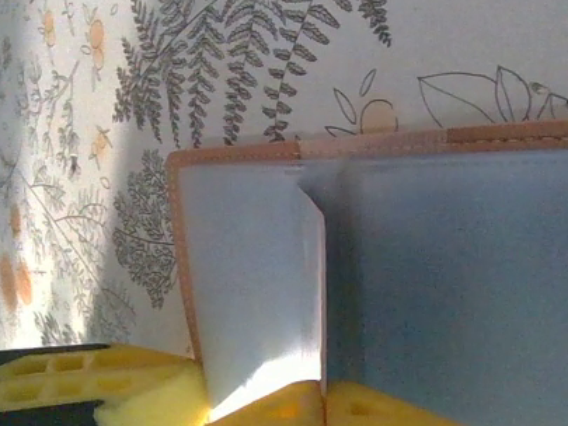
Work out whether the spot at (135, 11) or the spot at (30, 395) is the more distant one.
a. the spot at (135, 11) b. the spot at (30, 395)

a.

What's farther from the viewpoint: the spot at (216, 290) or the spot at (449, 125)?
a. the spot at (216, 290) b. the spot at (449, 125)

a.

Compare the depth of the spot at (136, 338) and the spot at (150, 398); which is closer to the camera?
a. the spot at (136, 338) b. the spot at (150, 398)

b.

